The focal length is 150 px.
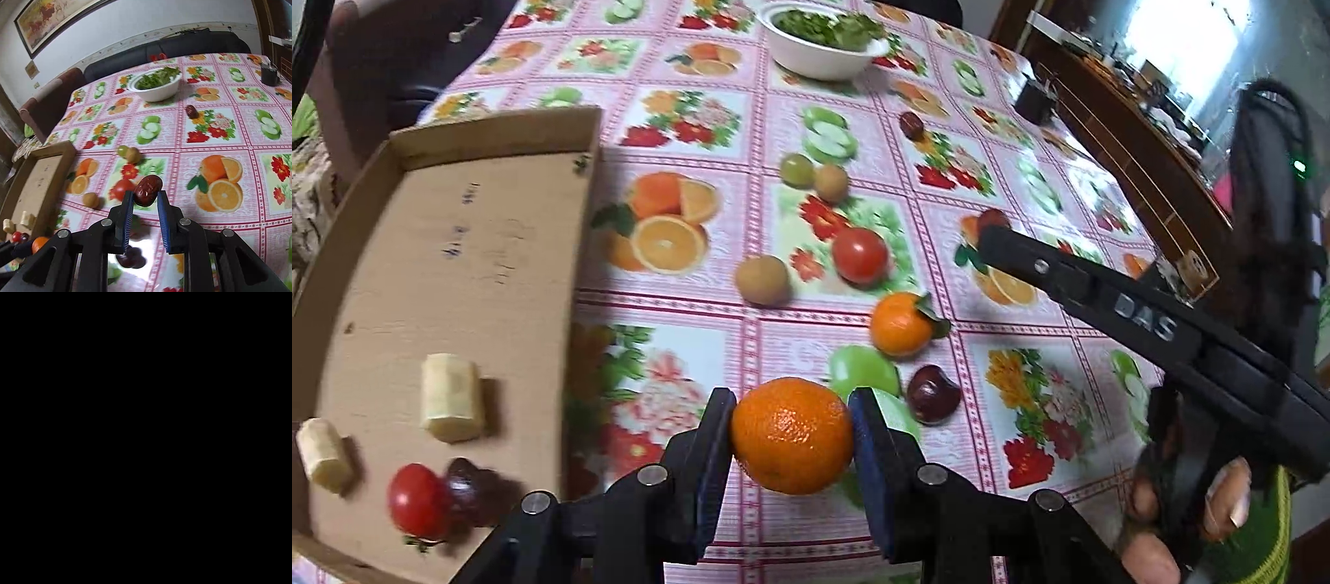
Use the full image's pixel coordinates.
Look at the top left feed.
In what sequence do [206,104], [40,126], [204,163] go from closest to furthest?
[204,163] < [206,104] < [40,126]

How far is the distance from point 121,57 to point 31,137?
1.989m

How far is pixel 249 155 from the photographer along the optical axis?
179mm

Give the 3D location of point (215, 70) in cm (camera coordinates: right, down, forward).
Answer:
(22.5, -24.8, 38.6)

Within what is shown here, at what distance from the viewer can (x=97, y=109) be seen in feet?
1.514

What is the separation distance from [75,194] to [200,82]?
430 millimetres

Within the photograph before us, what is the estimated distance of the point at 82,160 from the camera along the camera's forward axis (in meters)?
0.300

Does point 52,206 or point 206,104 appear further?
point 206,104

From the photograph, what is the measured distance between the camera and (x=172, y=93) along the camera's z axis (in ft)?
1.148

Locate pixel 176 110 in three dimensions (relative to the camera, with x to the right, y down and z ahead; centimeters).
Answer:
(6.8, -8.0, 31.4)

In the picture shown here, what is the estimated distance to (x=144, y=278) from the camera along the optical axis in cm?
11.2

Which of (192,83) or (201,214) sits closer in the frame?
(201,214)

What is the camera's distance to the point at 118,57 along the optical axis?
53.37 inches

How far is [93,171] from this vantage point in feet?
0.869

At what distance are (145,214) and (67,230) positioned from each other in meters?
0.126

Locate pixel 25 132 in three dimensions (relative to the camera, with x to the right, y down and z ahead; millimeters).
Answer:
(-2159, -307, 1945)

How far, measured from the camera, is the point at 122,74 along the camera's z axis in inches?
20.04

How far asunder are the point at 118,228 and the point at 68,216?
0.193 meters

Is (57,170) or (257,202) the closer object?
(257,202)

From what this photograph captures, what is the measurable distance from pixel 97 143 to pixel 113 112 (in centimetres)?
12.5

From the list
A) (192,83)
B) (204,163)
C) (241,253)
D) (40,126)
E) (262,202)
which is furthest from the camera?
(40,126)

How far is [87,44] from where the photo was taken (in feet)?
4.606

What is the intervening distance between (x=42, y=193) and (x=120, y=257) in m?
0.251
